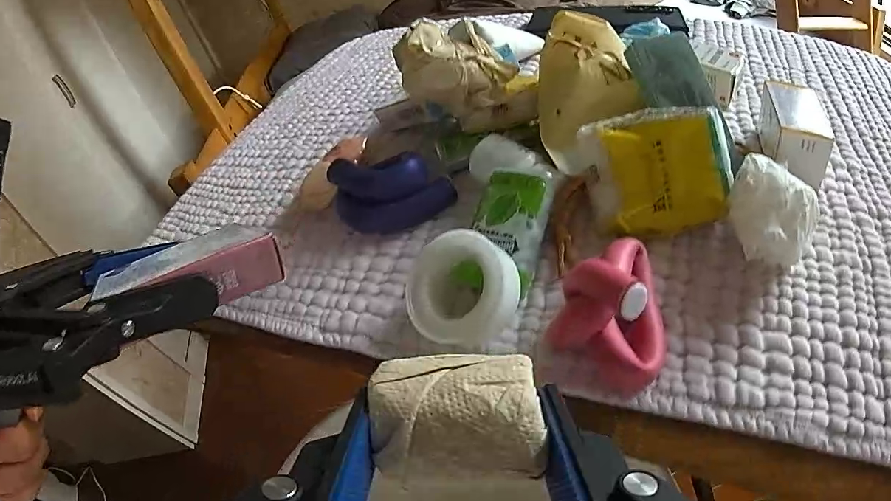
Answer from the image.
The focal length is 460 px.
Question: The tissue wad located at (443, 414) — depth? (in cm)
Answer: About 10.3 centimeters.

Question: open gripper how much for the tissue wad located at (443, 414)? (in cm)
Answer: About 4.0 centimeters.

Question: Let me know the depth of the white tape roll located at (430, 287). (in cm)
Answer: About 21.2 centimeters.

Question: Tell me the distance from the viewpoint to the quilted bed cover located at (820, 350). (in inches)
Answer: About 6.1 inches.

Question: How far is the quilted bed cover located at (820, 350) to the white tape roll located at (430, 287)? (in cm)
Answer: About 18.5 centimeters.

